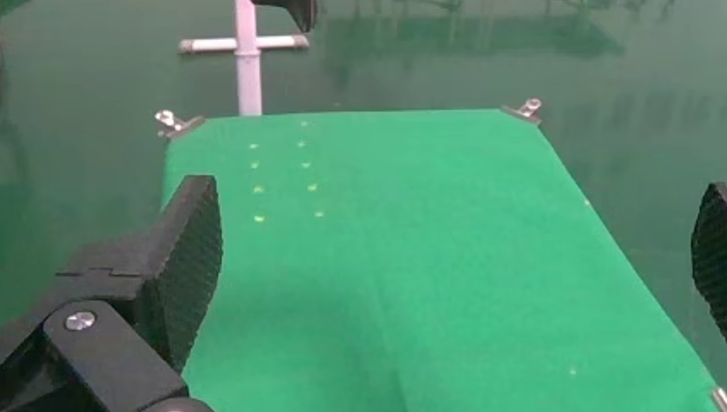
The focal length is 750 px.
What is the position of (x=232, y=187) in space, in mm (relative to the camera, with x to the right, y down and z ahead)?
(-185, -27, 1089)

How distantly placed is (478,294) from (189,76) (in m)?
2.139

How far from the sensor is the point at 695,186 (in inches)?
92.55

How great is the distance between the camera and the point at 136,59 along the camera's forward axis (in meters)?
2.931

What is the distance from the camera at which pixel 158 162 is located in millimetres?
2334

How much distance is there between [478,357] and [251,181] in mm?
446

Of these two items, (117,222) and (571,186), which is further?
(117,222)

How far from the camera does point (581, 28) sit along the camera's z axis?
3370 millimetres

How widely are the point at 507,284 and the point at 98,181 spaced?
5.408 ft

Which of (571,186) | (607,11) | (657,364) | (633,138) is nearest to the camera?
(657,364)

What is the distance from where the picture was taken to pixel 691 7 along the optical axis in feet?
11.663

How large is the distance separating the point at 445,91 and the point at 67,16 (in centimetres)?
168.0

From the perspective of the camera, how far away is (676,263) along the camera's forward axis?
2.059 metres

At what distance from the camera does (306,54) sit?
319.8cm

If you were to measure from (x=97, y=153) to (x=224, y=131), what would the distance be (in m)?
1.317

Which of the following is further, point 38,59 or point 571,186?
point 38,59

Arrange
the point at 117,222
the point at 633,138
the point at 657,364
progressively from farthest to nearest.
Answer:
the point at 633,138, the point at 117,222, the point at 657,364

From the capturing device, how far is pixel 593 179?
2401 mm

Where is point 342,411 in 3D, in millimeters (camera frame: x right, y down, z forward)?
(-19, 206, 773)

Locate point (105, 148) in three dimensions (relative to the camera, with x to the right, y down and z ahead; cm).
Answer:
(-80.7, -18.4, 241.0)

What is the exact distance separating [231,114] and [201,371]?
186.8 cm

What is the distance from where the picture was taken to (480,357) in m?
0.826

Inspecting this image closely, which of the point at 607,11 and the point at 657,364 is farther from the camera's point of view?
the point at 607,11
